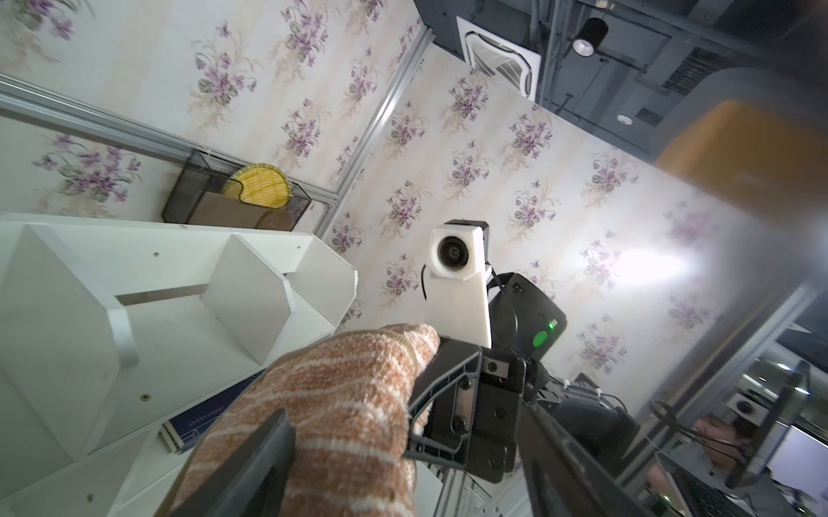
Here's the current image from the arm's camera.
Input: Is the blue book seen at [197, 421] positioned nearer to the camera than the cloth seen at [341, 403], or farther away from it? Answer with closer or farther.
Output: farther
Input: Keeping the camera still, which direction would the blue book seen at [197, 421] have to move to be centred left-to-right in the image? Answer left or right.
Output: right
Input: Direction check: does moving the blue book seen at [197, 421] to the cloth seen at [341, 403] mean going left or right in the image?
Output: right
